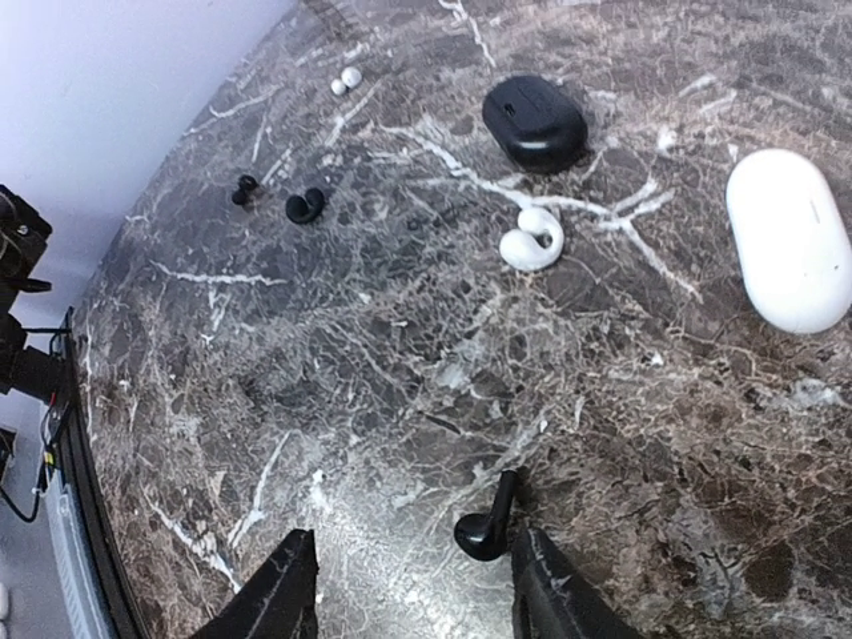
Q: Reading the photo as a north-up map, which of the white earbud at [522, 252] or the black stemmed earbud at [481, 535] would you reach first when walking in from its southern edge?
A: the black stemmed earbud
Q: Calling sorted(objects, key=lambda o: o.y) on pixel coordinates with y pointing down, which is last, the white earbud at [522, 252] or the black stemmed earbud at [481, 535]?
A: the black stemmed earbud
